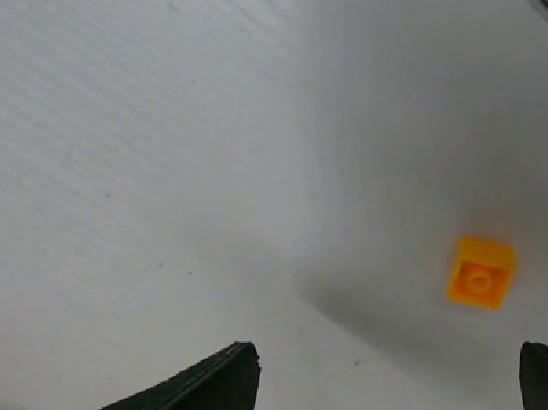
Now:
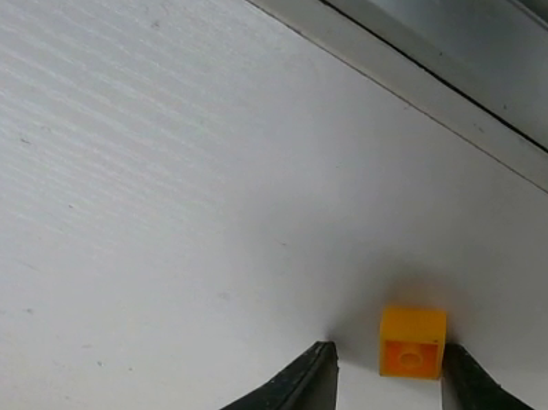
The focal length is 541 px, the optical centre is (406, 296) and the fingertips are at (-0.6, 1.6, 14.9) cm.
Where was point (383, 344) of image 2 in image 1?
[457, 266]
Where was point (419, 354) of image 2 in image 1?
[488, 278]
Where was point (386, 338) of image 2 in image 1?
[462, 259]
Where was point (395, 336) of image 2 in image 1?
[471, 258]
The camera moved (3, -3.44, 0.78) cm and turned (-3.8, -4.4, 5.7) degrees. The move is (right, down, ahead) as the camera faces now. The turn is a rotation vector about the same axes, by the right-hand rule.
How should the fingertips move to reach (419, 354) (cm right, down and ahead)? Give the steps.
Match in image 1: (488, 278)
Lens distortion: small
Corrected for the turn = (488, 278) rotated by (3.8, 4.4, -5.7) degrees = (527, 231)
Parallax in y = 231 - 354 = -123 px
Pixels from centre = 231 - 296 = -65 px
Depth = (focal length * move down - pixels from centre * move ahead) / parallax = (541 * (-3.44) - (-65) * 0.78) / (-123) = (-1861.04 - (-50.7)) / (-123) = -1810.34 / (-123) = 14.7 cm
Right of the camera = (x - centre x) * depth / focal length = (419 - 406) * 14.7 / 541 = 0.4 cm
Down from the camera = (y - centre y) * depth / focal length = (354 - 296) * 14.7 / 541 = 1.6 cm
From the fingertips = (right, down, depth) - fingertips = (0.4, 1.6, 14.7) - (-0.6, 1.6, 14.9) = (1.0, 0.0, -0.2) cm
Between the fingers? yes
